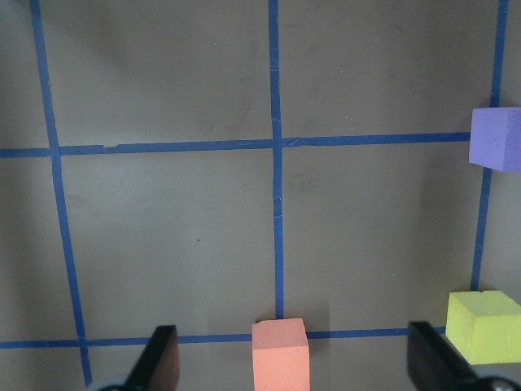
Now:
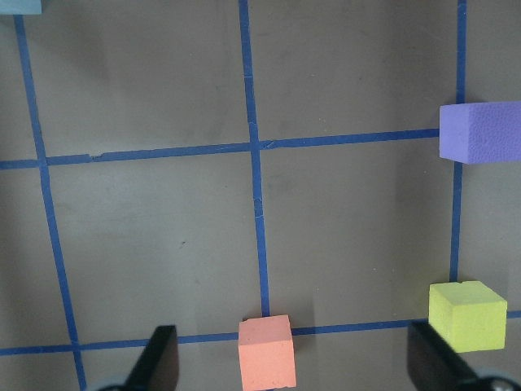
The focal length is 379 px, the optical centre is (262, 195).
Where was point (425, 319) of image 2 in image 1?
[442, 328]
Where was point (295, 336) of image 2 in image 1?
[309, 340]
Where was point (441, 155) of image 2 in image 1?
[471, 161]
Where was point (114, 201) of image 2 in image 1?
[128, 195]
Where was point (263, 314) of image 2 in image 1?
[277, 316]
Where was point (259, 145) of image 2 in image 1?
[282, 142]
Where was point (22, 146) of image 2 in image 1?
[34, 134]
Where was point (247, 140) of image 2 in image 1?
[270, 137]
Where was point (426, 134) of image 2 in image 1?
[456, 138]
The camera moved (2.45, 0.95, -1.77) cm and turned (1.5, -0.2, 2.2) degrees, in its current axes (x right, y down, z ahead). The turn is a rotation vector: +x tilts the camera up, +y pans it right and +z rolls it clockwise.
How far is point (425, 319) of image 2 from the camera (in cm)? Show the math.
In image 1: (442, 328)
Lens distortion: small
Without the rotation = (442, 328) rotated by (-1.5, 0.2, -2.2) degrees = (451, 332)
Shift in x = 451 - 425 = 26 px
Pixels from centre = 451 - 262 = 189 px
Depth = (focal length * move right - pixels from centre * move ahead) / shift = (379 * 2.45 - 189 * (-1.77)) / 26 = (928.55 - (-334.53)) / 26 = 1263.08 / 26 = 48.6 cm
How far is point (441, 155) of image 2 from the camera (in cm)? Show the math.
In image 1: (471, 161)
Lens distortion: small
Without the rotation = (471, 161) rotated by (-1.5, 0.2, -2.2) degrees = (471, 163)
Shift in x = 471 - 441 = 30 px
Pixels from centre = 471 - 262 = 209 px
Depth = (focal length * move right - pixels from centre * move ahead) / shift = (379 * 2.45 - 209 * (-1.77)) / 30 = (928.55 - (-369.93)) / 30 = 1298.48 / 30 = 43.3 cm
